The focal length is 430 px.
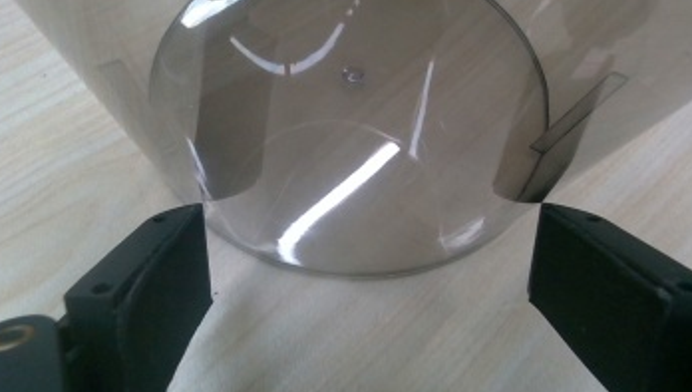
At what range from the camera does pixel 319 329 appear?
0.386ft

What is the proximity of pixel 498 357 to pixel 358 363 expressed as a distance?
3.8cm

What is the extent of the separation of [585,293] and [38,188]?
14.7 cm

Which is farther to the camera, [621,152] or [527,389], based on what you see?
[621,152]

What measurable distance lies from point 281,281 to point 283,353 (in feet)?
0.064

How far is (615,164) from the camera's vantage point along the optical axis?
15.0 centimetres

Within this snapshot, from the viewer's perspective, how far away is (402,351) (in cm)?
11.7

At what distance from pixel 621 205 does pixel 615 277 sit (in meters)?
0.083

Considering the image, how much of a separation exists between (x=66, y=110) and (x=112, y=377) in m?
0.113

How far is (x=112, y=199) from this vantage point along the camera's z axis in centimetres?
12.8

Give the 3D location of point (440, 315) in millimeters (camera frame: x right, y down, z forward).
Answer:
(27, 34, 122)

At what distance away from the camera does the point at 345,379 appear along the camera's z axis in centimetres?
11.3

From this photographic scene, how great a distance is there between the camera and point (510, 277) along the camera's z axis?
0.129m

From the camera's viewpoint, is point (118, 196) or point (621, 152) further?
point (621, 152)

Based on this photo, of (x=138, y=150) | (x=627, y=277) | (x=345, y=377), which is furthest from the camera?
(x=138, y=150)

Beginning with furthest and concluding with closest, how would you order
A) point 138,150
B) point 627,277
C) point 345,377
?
point 138,150 → point 345,377 → point 627,277

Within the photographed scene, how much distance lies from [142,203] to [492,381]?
0.112 m

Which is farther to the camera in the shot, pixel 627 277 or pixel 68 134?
pixel 68 134

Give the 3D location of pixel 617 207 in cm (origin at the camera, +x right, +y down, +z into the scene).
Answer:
(8.8, 0.4, 14.2)

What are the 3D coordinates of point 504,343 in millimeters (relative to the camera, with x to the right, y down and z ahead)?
(44, 41, 121)

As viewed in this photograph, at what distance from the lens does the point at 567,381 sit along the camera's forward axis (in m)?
0.118

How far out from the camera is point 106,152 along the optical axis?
13.4 cm

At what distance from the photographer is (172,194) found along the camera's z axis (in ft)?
0.413
